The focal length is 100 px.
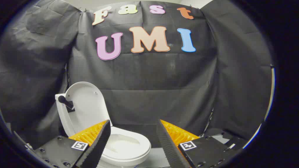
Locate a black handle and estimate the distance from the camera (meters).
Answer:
[64,101], 0.352 meters

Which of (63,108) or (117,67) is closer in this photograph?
(63,108)

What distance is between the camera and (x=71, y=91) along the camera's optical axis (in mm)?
430

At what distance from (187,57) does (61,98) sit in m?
1.018

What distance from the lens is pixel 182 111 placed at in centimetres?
87.2

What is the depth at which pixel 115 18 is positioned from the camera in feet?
2.439

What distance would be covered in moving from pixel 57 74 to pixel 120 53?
64.1cm

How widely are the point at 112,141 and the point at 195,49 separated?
1196 mm

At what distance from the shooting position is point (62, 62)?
613 millimetres

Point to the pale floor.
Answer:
(156, 158)

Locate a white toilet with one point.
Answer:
(125, 148)

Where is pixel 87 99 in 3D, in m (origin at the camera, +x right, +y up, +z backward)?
(-0.420, -0.122, -0.548)

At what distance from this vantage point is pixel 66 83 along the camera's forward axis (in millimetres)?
670

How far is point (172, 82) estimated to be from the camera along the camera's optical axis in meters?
0.858

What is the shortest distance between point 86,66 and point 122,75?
1.308 ft

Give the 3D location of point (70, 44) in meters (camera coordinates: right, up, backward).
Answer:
(-0.791, 0.480, -0.664)

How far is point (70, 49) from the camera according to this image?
68.2 centimetres

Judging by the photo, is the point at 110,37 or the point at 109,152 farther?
the point at 110,37

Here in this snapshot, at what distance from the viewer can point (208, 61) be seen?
2.806ft
